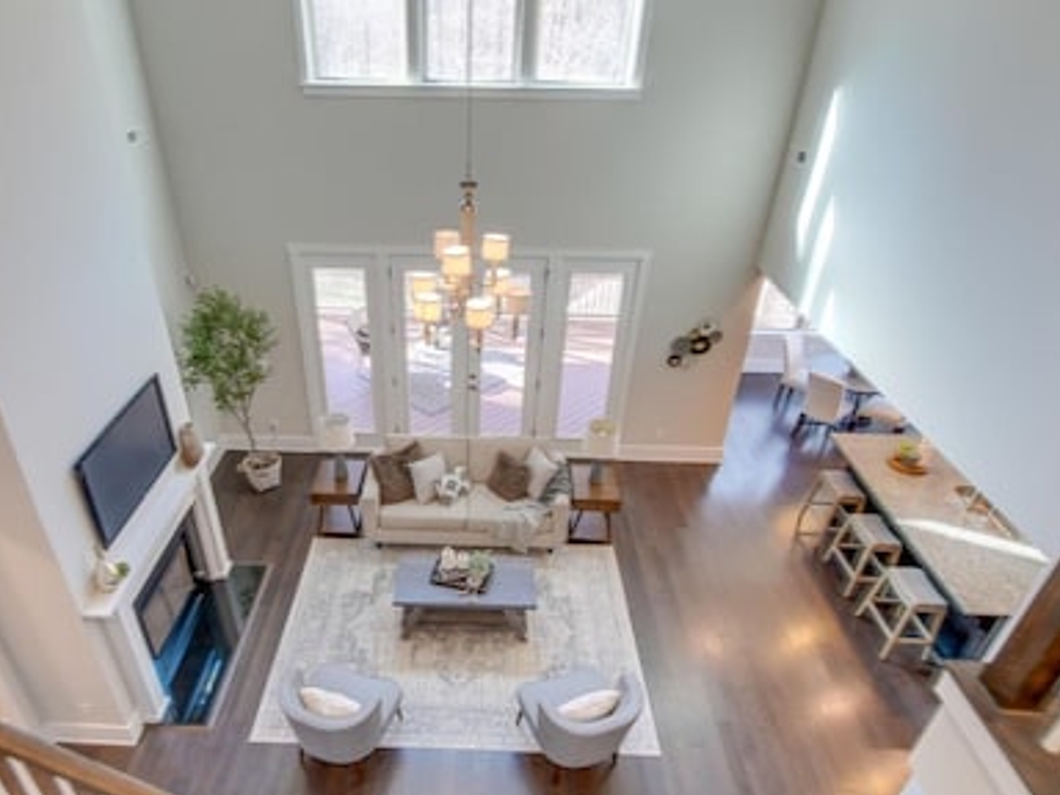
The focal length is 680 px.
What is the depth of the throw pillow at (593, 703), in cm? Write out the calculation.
Edge pixels: (558, 715), (621, 697)
Physical span ≈ 39.4 cm
Apparent span = √((621 − 558)² + (715 − 697)²) = 66 px
Depth = focal length × physical span / apparent span = 680 × 39.4 / 66 = 405.9 cm
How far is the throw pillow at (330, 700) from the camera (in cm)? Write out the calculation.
Edge pixels: (298, 696), (359, 711)
Physical span ≈ 38.1 cm
Apparent span = √((359 − 298)² + (711 − 696)²) = 63 px
Depth = focal length × physical span / apparent span = 680 × 38.1 / 63 = 411.2 cm
